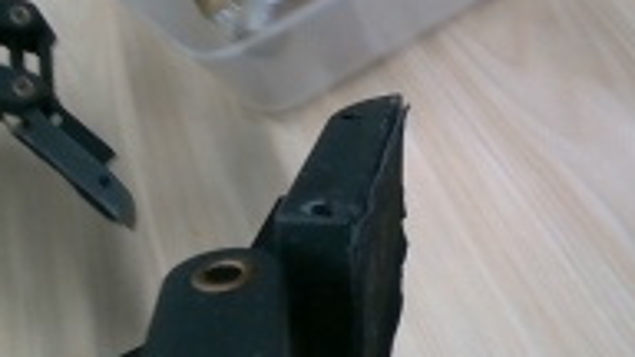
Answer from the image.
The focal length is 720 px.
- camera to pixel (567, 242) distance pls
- Approximately 223 millimetres.
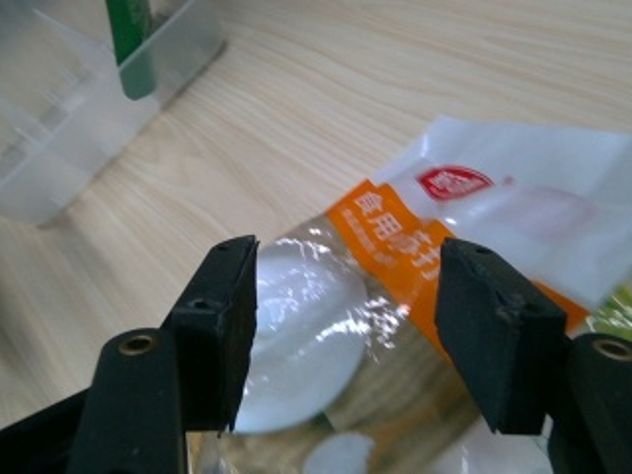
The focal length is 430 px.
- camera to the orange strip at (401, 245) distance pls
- Approximately 187 millimetres.
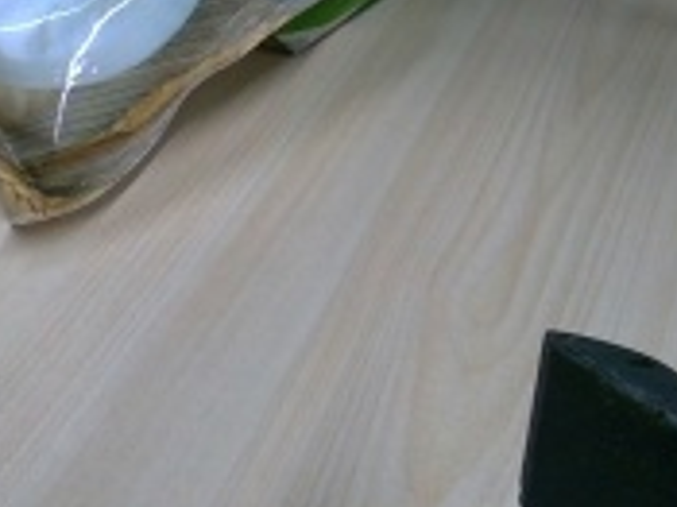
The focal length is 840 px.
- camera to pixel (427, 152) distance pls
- Approximately 252 millimetres.
